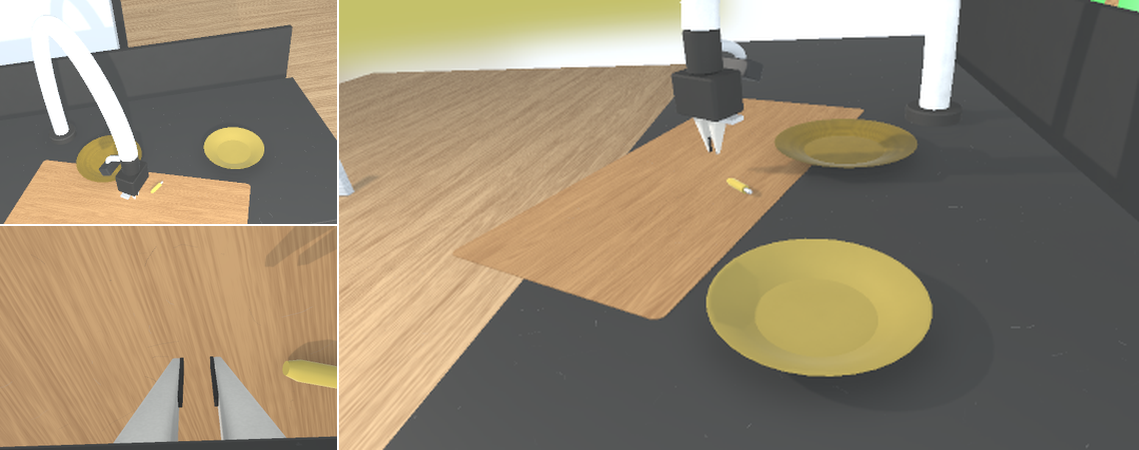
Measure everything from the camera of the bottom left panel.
1. How far is the plug at x=327, y=376 from my fingertips, in mm? No need to be exact.
Approximately 69mm.
